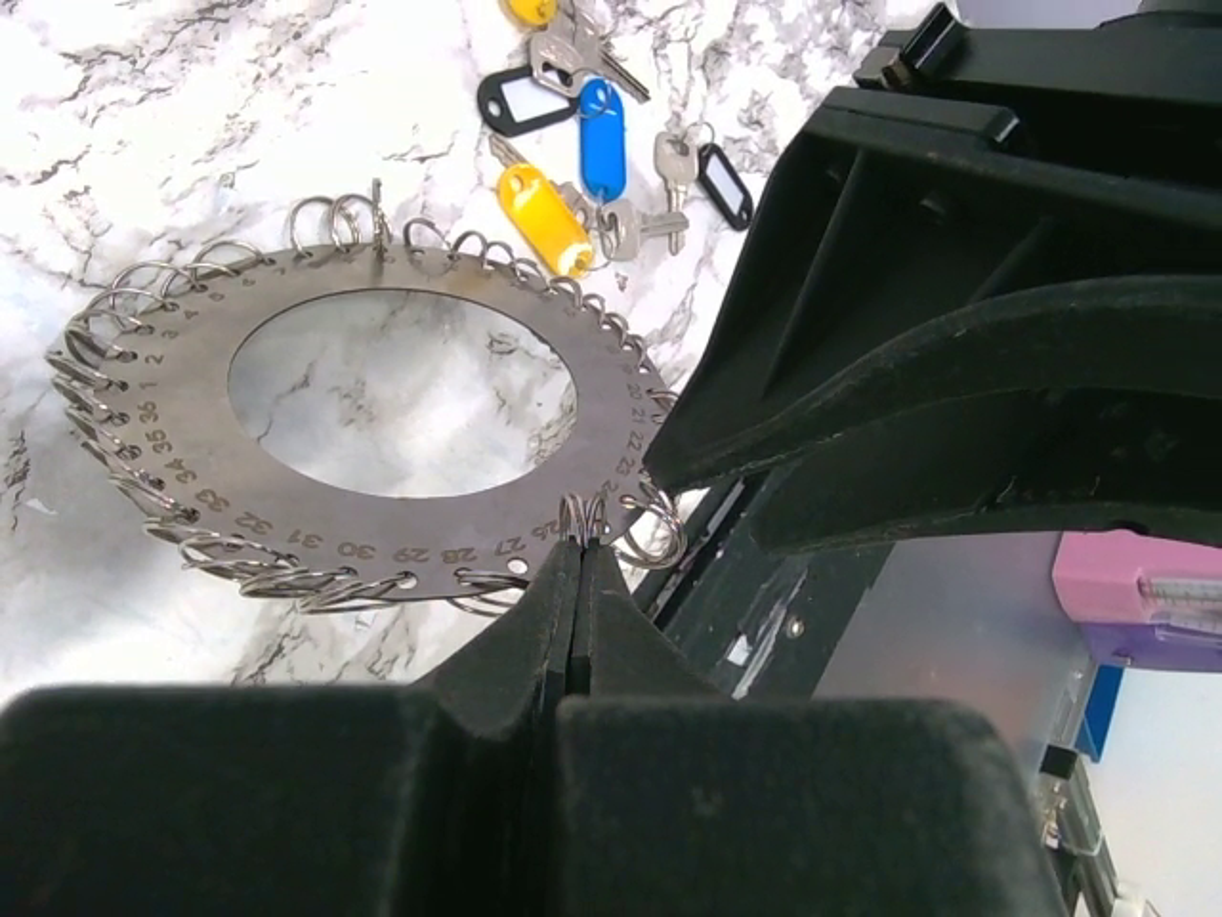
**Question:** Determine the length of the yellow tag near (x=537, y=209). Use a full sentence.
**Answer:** Measured along its longest side, the yellow tag near (x=537, y=209) is about 49 mm.

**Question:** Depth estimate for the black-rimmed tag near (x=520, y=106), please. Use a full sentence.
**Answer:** As far as I can tell, the black-rimmed tag near (x=520, y=106) is 277 mm from the camera.

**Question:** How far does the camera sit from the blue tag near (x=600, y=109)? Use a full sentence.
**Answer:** The z-distance from the camera to the blue tag near (x=600, y=109) is 300 mm.

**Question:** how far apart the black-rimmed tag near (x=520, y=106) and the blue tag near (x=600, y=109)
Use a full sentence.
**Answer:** The black-rimmed tag near (x=520, y=106) and the blue tag near (x=600, y=109) sit about 38 mm from each other.

